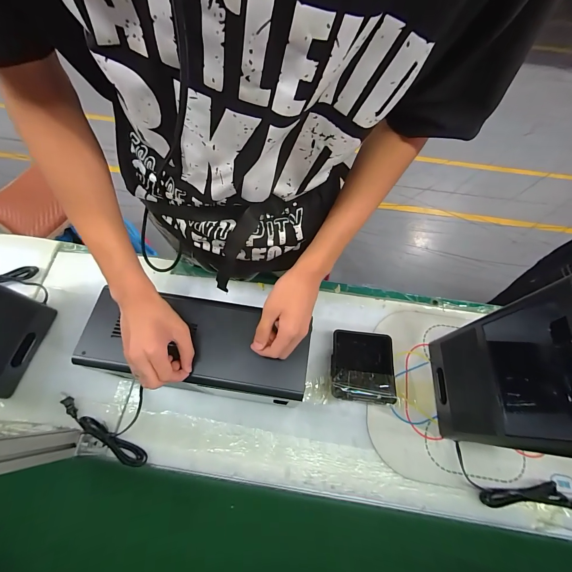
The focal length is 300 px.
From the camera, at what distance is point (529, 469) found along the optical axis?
56.8cm

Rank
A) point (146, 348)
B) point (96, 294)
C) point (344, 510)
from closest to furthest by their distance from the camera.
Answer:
point (146, 348), point (96, 294), point (344, 510)

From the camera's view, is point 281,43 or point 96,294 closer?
point 281,43

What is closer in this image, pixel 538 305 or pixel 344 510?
pixel 538 305

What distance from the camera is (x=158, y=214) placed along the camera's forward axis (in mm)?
455

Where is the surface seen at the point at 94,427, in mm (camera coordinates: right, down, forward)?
(-356, 264, 550)

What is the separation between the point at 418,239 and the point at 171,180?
1609 mm

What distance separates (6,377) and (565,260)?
1.178 metres

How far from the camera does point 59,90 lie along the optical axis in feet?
1.013

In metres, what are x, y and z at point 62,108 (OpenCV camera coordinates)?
(-0.237, -0.188, 0.314)

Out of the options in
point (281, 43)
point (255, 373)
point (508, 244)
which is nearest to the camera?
point (281, 43)

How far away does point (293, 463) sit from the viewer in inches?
22.09

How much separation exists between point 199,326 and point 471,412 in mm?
460

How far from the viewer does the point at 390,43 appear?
0.201 metres

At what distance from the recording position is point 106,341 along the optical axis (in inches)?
17.76

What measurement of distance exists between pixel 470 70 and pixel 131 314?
43.6cm

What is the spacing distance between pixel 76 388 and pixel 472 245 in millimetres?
2039

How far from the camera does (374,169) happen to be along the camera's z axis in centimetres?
36.6

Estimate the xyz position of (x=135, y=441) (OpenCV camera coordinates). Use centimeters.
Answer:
(-29.0, 30.1, 57.0)

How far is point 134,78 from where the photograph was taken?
22.9 cm

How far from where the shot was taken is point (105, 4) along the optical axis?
0.184 m

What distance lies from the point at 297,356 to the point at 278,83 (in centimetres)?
35.3

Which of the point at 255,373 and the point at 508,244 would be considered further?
the point at 508,244
